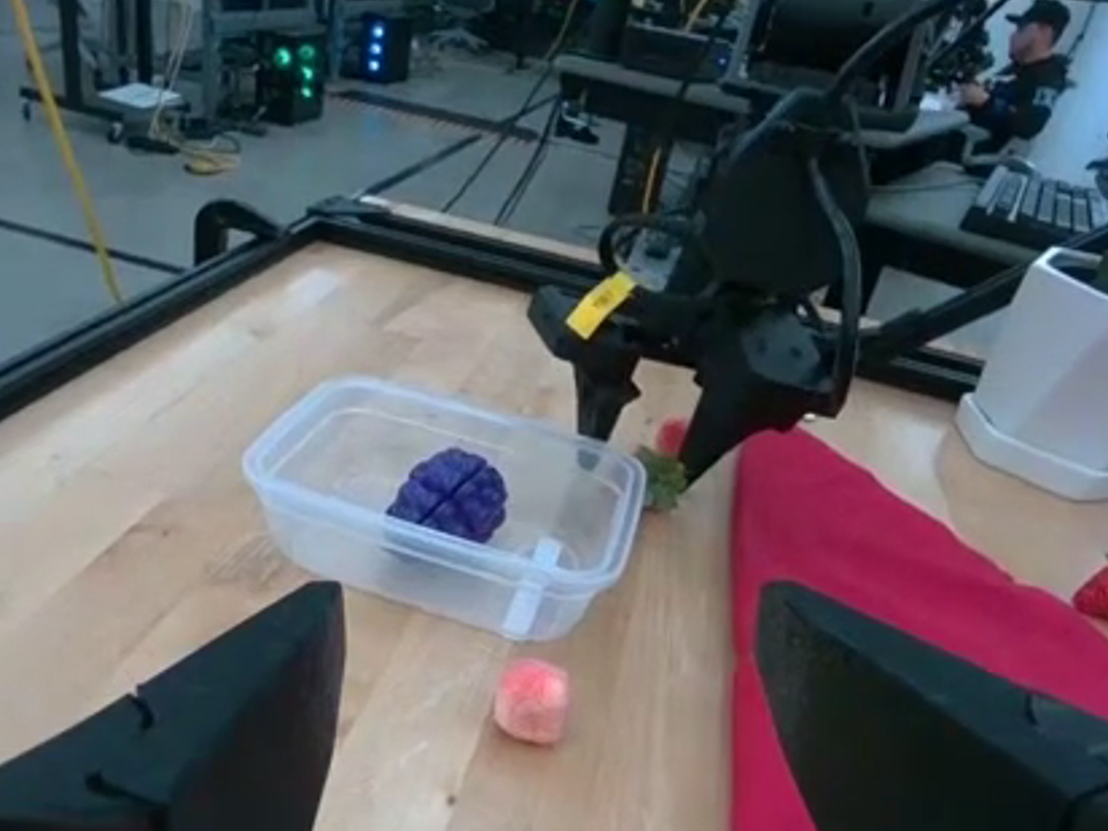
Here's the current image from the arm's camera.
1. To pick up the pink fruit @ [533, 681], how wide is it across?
Approximately 2.6 centimetres
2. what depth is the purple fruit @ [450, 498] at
Approximately 39.8 centimetres
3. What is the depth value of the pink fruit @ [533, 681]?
Approximately 32.8 centimetres
